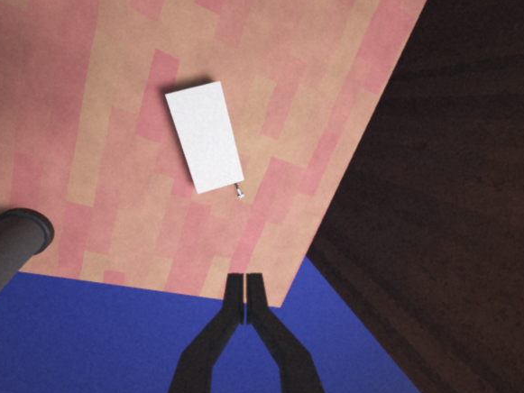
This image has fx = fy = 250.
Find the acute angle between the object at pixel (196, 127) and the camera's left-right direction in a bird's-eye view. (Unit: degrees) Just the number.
78
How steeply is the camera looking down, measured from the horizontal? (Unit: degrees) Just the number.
65
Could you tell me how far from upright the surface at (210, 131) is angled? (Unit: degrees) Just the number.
90
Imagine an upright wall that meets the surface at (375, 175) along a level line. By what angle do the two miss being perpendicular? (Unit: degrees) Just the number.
90
